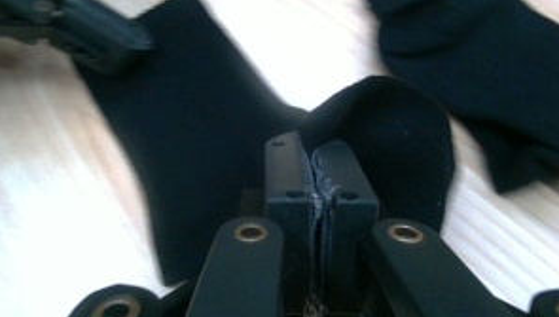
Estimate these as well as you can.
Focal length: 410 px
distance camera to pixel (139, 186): 17.5 cm.
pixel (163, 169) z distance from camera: 17.5 cm.
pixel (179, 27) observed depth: 21.0 cm.
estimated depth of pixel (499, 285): 15.6 cm.
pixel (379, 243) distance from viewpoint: 7.1 cm.
